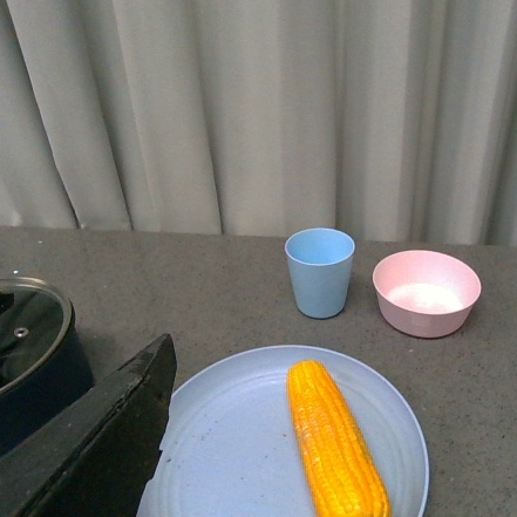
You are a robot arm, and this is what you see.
(1) Which side of the frame should the arm head for if it wants to avoid the yellow-orange corn cob: left or right?
Solution: Left
(2) To spot the yellow-orange corn cob near the beginning of an edge-to-edge sweep of the photo, should the sweep begin at the right or left edge?
Solution: Right
